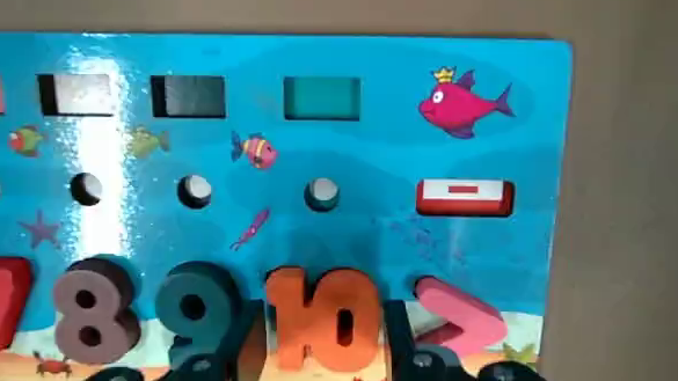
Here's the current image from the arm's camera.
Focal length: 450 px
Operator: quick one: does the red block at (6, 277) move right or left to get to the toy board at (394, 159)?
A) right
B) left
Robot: A)
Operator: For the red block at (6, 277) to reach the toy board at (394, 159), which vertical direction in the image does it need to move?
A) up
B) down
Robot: A)
